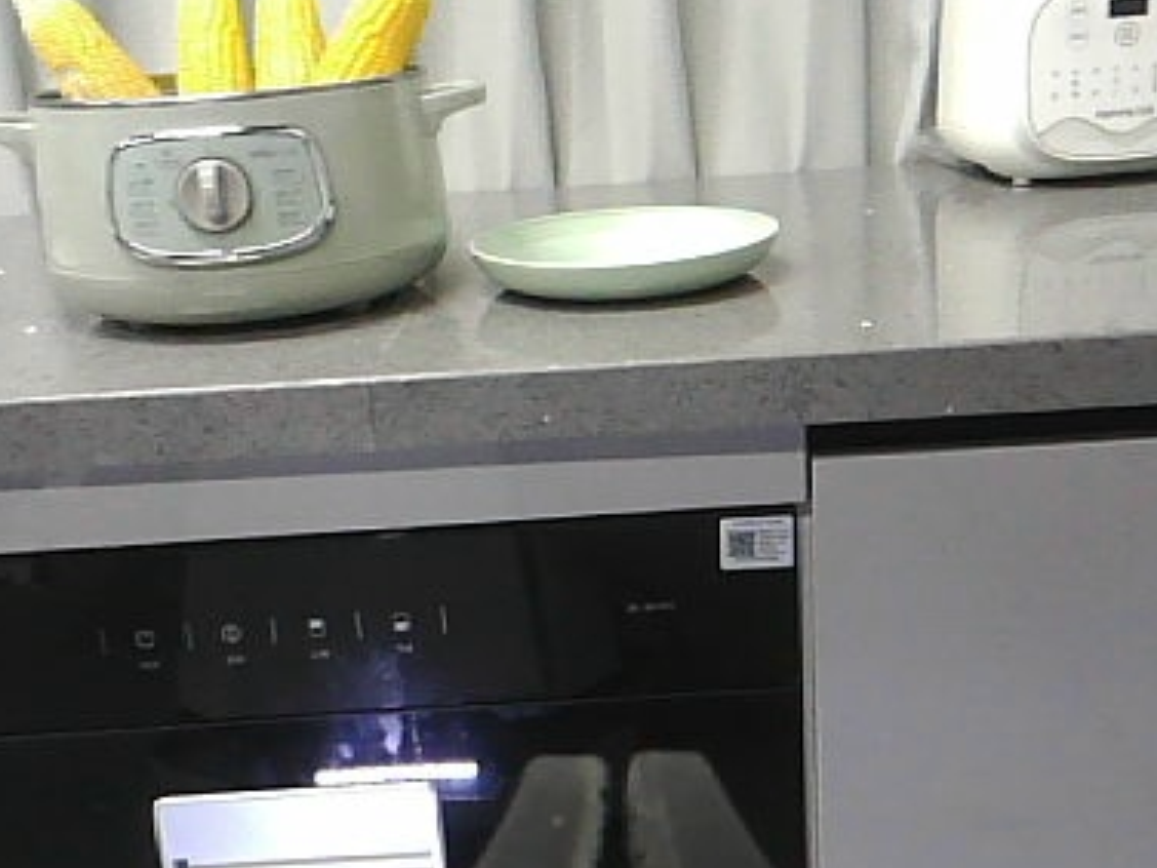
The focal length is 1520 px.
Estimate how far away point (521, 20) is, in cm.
133.3
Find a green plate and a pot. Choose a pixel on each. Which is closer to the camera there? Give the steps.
Green plate: pixel (626, 235), depth: about 104.4 cm
Pot: pixel (195, 210), depth: about 84.1 cm
Compare the depths: 84.1 < 104.4
Answer: pot
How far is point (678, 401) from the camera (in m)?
0.793
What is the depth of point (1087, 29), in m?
1.144
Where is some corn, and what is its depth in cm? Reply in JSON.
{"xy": [90, 66], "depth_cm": 93.1}
